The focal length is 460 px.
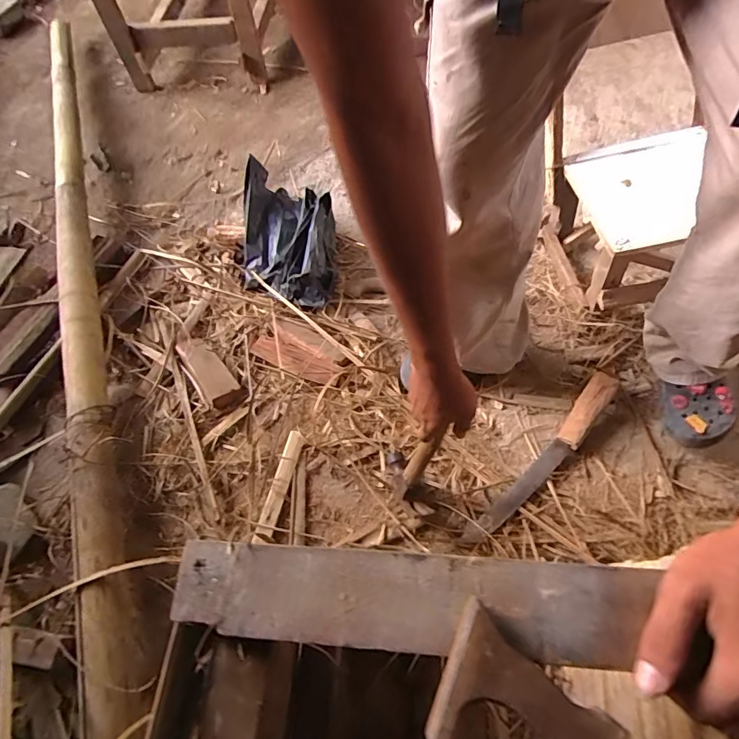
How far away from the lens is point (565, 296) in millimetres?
969

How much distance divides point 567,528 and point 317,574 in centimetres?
56.1

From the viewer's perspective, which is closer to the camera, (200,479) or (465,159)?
(465,159)

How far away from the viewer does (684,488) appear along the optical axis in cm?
74.6

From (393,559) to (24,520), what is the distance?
77.1cm

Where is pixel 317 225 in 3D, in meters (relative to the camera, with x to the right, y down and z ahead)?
(-0.115, -0.317, 1.003)

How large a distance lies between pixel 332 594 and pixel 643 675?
18.5 centimetres

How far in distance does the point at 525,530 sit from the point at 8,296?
1.182 meters

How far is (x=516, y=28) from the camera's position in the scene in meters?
0.427

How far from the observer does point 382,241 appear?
37.3 centimetres

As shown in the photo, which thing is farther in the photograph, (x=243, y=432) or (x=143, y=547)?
(x=243, y=432)

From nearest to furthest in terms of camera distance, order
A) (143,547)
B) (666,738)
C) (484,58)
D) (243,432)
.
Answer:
(666,738) → (484,58) → (143,547) → (243,432)

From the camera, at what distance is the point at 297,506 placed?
2.584ft

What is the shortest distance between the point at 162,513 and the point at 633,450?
0.830m

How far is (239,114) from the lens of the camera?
149.0cm

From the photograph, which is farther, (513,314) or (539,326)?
(539,326)

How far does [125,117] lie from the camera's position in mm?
1524

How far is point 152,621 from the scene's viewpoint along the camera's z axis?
26.69 inches

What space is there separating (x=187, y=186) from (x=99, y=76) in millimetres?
754

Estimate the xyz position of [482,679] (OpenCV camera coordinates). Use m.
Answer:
(0.062, 0.172, 0.253)

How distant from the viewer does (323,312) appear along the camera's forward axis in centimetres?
100.8

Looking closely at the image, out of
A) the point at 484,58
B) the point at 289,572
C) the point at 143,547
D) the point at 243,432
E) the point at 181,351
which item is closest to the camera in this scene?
the point at 289,572

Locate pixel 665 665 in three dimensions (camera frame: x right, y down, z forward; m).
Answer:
(0.163, 0.162, 0.251)
